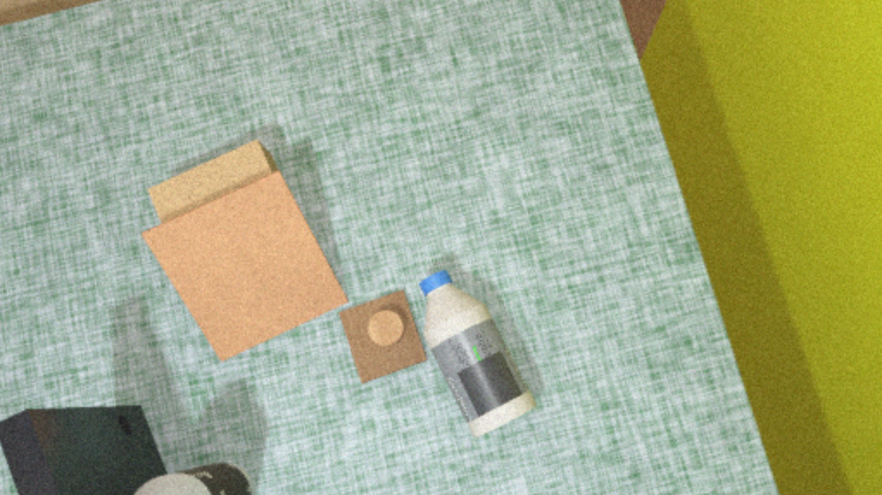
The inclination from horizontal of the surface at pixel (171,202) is 0 deg.
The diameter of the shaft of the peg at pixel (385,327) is 0.03 metres.
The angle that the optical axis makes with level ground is 80 deg.
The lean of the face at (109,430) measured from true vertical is 2 deg.
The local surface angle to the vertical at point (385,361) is 89 deg.
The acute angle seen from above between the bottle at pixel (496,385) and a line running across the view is 63 deg.
